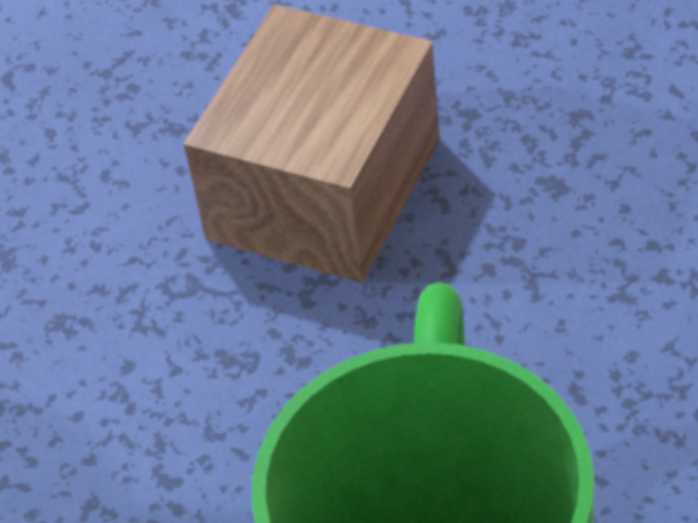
* **3D dist the mug at (411, 506) to the spot at (116, 395):** 96 mm
* **3D dist the block at (315, 141) to the spot at (312, 353):** 58 mm
* **3D dist the spot at (297, 304) to the spot at (321, 390):** 115 mm
* **3D dist the spot at (475, 146) to the spot at (255, 133):** 77 mm
* **shallower of the spot at (475, 146) and the mug at (411, 506):** The mug at (411, 506)
* **depth to the spot at (312, 353):** 522 mm
* **the block at (315, 141) or the spot at (321, 390) nearer camera:** The spot at (321, 390)
